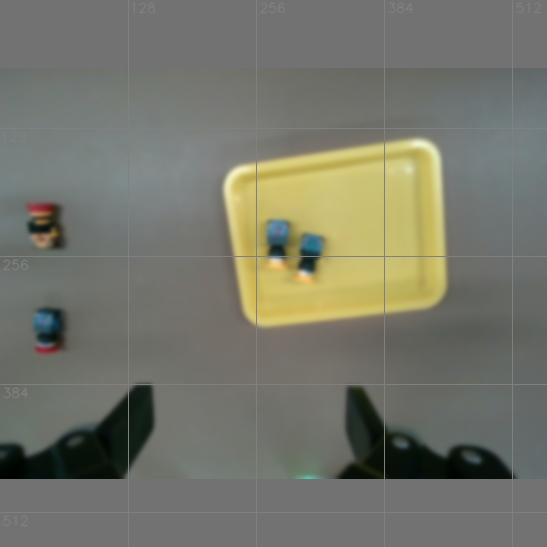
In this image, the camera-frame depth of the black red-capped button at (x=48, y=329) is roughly fifty-nine centimetres.
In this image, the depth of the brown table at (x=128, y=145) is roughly fifty-five centimetres.
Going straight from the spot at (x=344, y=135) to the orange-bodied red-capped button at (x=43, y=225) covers fifty-two centimetres.
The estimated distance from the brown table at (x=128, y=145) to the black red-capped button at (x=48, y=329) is thirty-six centimetres.
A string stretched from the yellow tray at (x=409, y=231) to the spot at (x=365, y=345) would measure twenty-one centimetres.
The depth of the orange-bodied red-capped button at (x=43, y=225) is fifty-six centimetres.
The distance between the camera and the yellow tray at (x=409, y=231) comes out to fifty-four centimetres.
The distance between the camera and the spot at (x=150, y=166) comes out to fifty-five centimetres.
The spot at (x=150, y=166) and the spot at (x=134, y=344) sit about thirty-two centimetres from each other.
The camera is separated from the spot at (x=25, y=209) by fifty-eight centimetres.
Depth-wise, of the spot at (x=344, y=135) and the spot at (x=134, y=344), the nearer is the spot at (x=344, y=135).
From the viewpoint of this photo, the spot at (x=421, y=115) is fifty-one centimetres away.
